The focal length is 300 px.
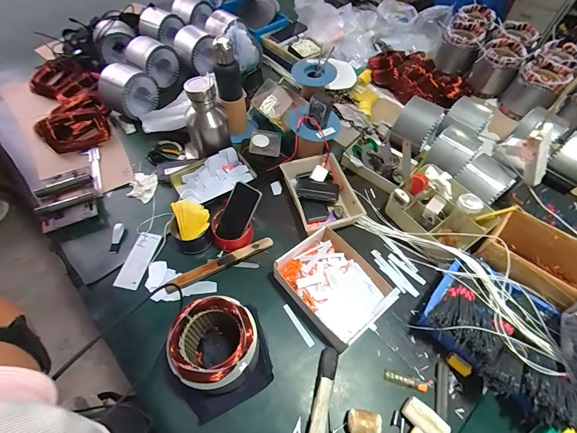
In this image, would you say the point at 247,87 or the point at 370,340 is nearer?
the point at 370,340

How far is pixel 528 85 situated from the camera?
1036 millimetres

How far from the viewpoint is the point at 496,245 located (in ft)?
2.241

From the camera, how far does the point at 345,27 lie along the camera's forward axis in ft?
4.318

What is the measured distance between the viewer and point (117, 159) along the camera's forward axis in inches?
37.53

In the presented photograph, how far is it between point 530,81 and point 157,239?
1.310 m

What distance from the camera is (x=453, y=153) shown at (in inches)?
33.73

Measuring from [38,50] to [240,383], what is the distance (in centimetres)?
149.2

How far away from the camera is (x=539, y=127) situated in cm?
68.7

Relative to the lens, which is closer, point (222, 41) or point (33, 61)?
point (222, 41)

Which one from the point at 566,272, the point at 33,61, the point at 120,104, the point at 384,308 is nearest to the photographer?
the point at 384,308

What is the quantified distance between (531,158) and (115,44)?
1359 millimetres

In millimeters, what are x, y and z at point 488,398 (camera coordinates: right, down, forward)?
(422, 385, 638)

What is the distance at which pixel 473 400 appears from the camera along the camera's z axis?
63.3 centimetres

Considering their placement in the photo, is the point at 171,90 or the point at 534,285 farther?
the point at 171,90

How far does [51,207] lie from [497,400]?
1168mm

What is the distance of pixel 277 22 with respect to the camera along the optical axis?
1.299 meters

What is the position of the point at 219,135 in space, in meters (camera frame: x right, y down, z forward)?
(-0.203, -0.238, 0.893)

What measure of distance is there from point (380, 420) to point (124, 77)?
3.823 ft

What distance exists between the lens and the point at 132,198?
88.2 centimetres

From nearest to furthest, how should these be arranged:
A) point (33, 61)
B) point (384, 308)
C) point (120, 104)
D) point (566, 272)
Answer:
point (384, 308), point (566, 272), point (120, 104), point (33, 61)

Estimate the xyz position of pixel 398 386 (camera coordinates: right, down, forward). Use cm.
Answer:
(23.4, 36.1, 64.0)

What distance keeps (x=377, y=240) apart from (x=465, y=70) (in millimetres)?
925
